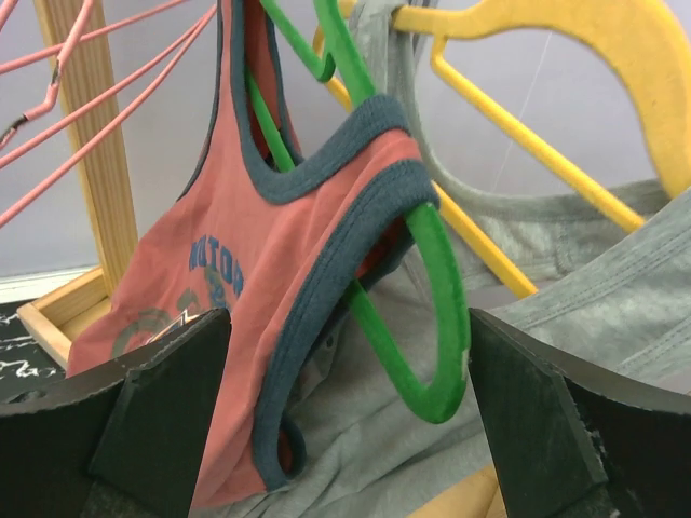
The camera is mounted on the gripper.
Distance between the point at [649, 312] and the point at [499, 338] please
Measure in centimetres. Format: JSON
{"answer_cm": 8.6}
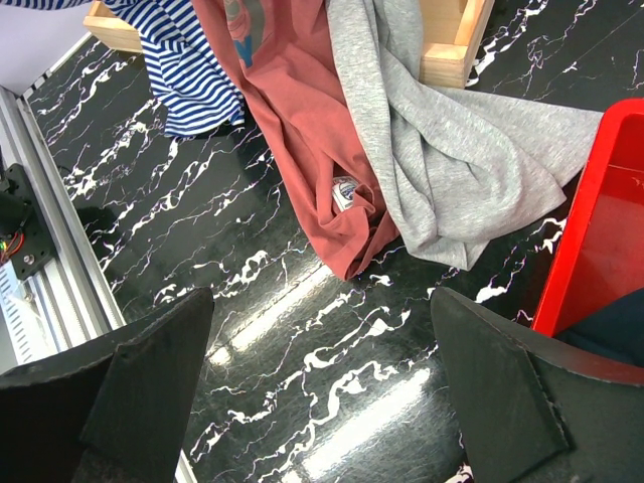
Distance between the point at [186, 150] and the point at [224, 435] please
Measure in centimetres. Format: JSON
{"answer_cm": 36.0}
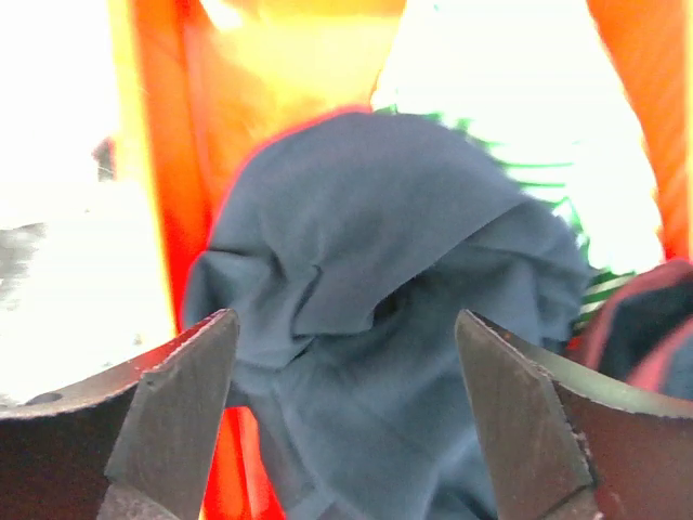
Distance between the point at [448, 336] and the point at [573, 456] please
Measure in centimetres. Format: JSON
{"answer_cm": 11.1}
